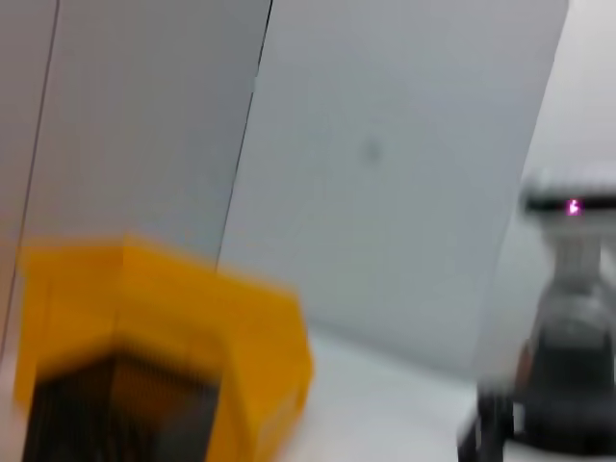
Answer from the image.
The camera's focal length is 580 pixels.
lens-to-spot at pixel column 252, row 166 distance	90.0 centimetres
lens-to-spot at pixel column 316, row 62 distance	86.7 centimetres
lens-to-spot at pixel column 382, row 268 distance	84.7 centimetres
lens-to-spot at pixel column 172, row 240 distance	77.7 centimetres
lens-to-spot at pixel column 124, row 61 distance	60.0 centimetres
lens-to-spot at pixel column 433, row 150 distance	82.1 centimetres
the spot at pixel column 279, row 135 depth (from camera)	88.6 centimetres
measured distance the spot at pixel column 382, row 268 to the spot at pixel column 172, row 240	29.9 centimetres
